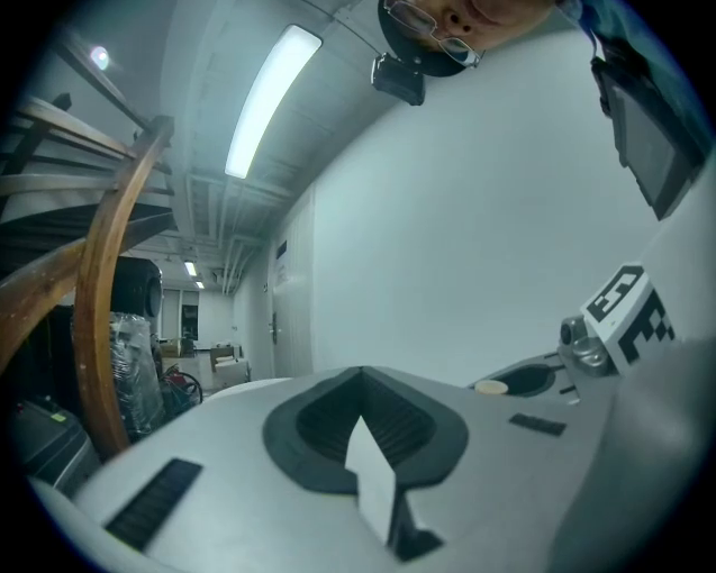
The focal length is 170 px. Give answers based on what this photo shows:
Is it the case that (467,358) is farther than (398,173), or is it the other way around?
(398,173)

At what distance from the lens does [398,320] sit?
0.561 meters

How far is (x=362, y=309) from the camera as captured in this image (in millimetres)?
680

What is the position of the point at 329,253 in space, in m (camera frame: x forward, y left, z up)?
(0.861, 0.146, 0.172)

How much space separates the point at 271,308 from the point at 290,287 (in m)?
0.490

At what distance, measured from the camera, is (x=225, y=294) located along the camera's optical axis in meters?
2.971

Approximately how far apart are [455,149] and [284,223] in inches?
54.16

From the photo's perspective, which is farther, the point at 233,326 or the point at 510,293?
the point at 233,326

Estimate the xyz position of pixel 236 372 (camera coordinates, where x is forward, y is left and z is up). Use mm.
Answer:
(2244, 1977, -1406)

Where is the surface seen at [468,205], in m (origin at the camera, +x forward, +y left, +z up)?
(0.410, -0.317, 0.235)

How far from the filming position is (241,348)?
9.389 feet

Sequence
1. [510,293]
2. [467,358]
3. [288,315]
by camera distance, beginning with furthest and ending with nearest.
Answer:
[288,315] → [467,358] → [510,293]

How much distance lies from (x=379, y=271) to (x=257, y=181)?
1.270 m

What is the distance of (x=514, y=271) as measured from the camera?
0.329 meters

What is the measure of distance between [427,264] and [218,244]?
2.419 m

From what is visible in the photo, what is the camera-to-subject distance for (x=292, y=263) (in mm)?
1188

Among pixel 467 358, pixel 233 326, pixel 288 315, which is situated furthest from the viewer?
pixel 233 326

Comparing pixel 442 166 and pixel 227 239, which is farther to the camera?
pixel 227 239

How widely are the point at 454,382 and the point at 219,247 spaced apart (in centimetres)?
268.6

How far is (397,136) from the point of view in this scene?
583 millimetres

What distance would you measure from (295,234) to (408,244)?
0.947 m

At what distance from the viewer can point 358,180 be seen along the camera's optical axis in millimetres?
744

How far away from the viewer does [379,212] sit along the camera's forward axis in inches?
25.38
